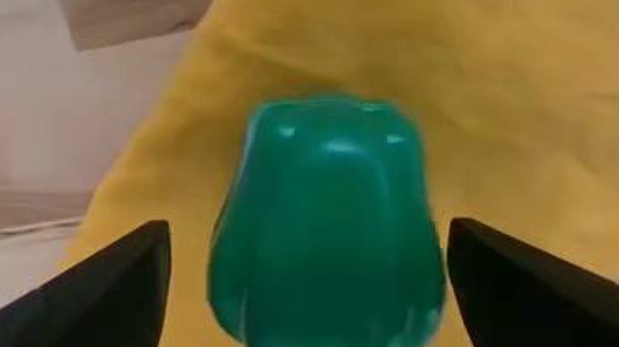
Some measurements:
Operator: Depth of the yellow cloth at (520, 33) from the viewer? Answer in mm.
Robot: 107 mm
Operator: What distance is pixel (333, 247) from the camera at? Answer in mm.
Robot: 94 mm
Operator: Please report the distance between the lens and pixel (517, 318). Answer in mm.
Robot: 85 mm
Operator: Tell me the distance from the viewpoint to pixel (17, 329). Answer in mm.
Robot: 61 mm
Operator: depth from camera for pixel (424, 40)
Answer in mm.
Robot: 106 mm
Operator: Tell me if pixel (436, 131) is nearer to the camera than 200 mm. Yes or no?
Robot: Yes
